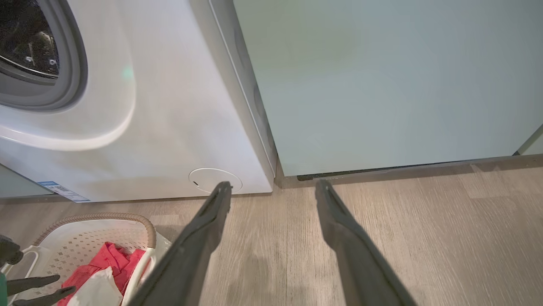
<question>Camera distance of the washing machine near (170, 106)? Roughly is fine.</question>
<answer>11 inches</answer>
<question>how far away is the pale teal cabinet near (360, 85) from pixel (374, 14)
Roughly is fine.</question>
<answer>3 inches</answer>
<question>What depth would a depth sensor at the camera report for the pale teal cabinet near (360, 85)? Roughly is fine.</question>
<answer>10 inches</answer>
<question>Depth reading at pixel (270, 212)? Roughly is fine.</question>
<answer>18 inches</answer>
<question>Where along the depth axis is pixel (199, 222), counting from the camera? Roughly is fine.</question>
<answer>3 inches</answer>
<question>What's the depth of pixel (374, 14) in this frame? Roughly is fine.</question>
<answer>7 inches</answer>
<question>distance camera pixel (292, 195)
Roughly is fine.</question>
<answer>19 inches</answer>
